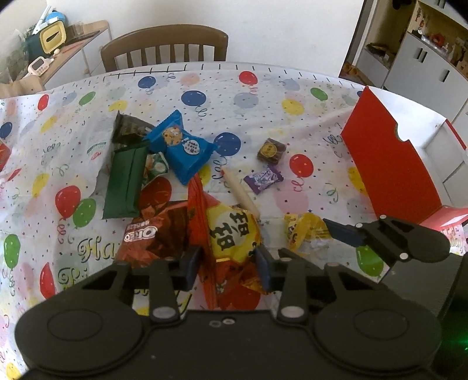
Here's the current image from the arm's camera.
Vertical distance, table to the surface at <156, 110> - 0.0 centimetres.
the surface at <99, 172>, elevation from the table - 5.1 centimetres.
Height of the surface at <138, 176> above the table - 4.2 centimetres.
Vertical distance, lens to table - 21.7 centimetres.
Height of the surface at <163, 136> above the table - 3.8 centimetres.
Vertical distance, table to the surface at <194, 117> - 0.0 centimetres.
